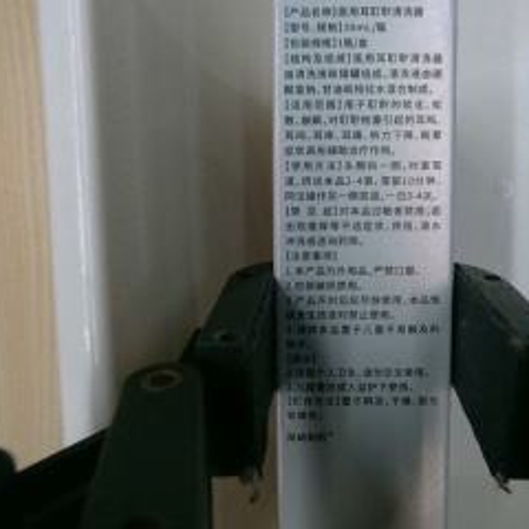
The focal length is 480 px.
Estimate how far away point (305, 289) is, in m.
0.088
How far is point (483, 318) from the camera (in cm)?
8.0
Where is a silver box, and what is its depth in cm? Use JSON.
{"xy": [362, 166], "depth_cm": 8.7}
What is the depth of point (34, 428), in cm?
20.7
